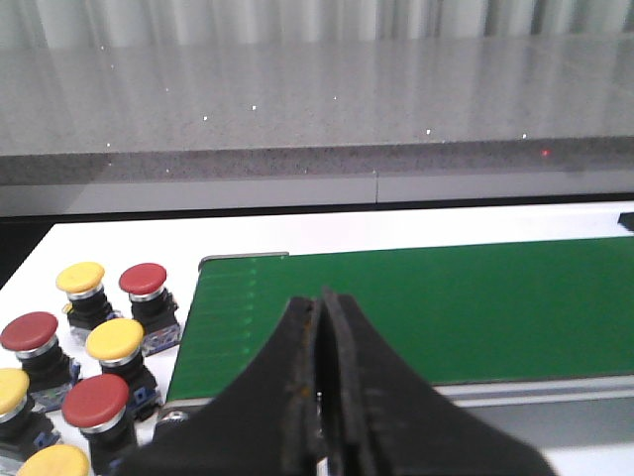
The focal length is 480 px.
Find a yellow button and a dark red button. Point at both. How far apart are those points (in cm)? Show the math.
Yellow button: at (82, 277), depth ≈ 40.7 cm
Dark red button: at (27, 332), depth ≈ 35.1 cm
Offset in the image plane ≈ 3.5 cm
Depth offset = 40.7 - 35.1 = 5.6 cm
Total distance = sqrt(offset in the image plane^2 + depth offset^2) = sqrt(3.5^2 + 5.6^2) = 6.6 cm
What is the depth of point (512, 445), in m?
0.061
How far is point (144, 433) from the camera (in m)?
0.365
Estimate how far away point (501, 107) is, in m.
0.669
